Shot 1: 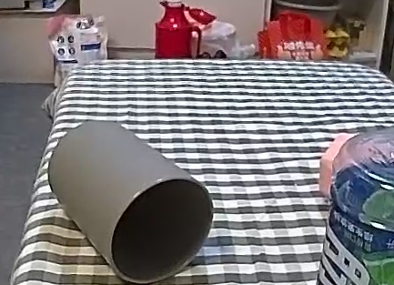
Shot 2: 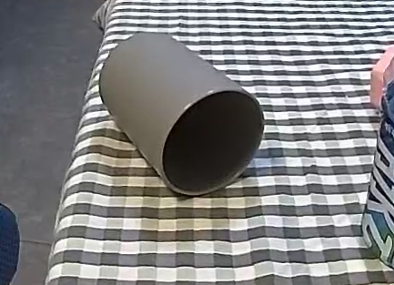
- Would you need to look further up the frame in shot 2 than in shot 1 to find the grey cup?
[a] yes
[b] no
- [a] yes
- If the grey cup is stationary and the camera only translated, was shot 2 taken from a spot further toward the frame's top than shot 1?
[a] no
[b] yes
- [a] no
